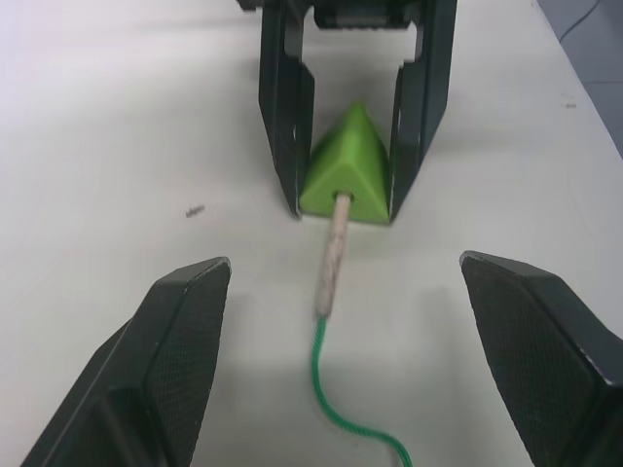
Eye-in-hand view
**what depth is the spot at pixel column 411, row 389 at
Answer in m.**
about 0.102 m

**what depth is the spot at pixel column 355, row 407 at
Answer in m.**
about 0.102 m

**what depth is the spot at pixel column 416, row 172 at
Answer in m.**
about 0.119 m

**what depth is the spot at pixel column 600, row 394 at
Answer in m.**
about 0.055 m

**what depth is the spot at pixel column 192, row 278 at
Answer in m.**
about 0.075 m

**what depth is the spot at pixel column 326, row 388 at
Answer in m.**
about 0.105 m

